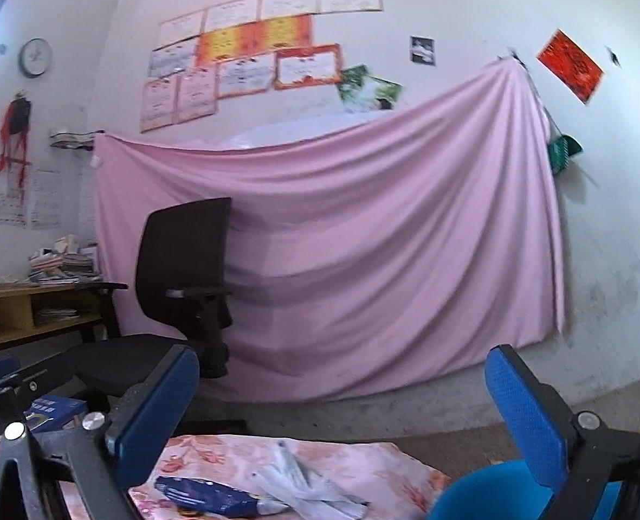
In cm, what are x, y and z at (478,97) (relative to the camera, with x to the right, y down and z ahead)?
(61.5, -63.7, 108.9)

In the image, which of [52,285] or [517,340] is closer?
[52,285]

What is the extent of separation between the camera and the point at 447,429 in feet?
3.80

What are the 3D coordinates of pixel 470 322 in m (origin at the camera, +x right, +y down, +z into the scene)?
(0.525, 0.222, 1.074)

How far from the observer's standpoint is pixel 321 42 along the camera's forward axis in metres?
1.20

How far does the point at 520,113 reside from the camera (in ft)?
3.41

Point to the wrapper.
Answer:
[213,495]

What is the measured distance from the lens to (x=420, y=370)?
1111 millimetres

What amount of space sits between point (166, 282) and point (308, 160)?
0.67 metres

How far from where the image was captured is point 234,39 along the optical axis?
1.25 m

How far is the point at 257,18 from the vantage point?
1235 millimetres

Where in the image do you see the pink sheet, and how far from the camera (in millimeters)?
(343,246), 1141 millimeters

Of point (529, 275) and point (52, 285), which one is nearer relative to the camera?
point (52, 285)

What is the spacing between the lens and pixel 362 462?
1.259 ft

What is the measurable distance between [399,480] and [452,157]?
1.06 metres

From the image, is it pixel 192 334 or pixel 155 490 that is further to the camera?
pixel 192 334

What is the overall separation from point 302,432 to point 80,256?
47.07 inches

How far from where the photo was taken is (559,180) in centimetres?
108.2

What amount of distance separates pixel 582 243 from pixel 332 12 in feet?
4.88
